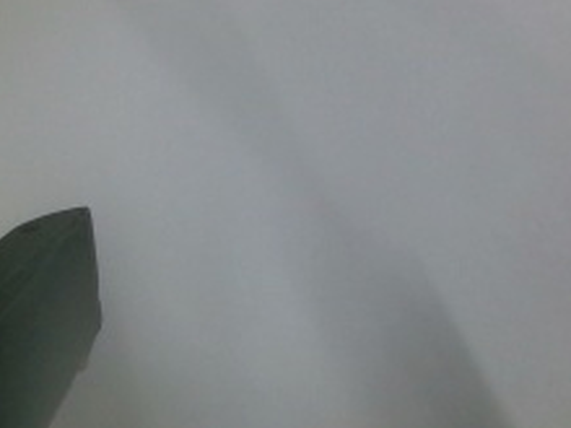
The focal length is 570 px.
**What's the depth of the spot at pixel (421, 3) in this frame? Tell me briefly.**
Its depth is about 20.1 cm.

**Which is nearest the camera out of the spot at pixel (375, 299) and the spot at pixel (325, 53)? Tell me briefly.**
Looks like the spot at pixel (375, 299).

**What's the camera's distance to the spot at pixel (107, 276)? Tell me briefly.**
Close to 17.4 cm.

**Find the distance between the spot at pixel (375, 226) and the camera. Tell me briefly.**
16.9 cm, roughly.

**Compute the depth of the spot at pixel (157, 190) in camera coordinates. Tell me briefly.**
Approximately 18.3 cm.

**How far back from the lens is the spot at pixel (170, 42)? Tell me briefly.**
Somewhere near 20.8 cm.

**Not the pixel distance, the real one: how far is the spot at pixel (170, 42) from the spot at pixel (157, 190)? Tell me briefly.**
About 6.1 cm.

